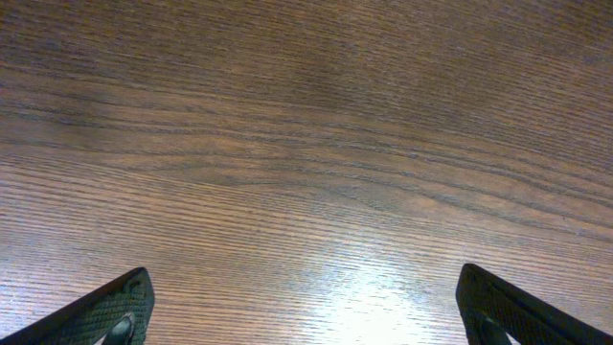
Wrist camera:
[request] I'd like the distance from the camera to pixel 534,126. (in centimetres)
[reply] Maybe 15.5 centimetres.
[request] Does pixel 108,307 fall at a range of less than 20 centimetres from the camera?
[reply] yep
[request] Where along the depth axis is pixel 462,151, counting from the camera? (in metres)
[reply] 0.152 metres from the camera.
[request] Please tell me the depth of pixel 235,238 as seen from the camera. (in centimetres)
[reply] I'd say 14.4 centimetres.
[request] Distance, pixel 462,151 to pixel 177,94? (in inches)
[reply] Close to 5.3 inches.
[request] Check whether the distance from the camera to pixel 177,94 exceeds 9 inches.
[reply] nope
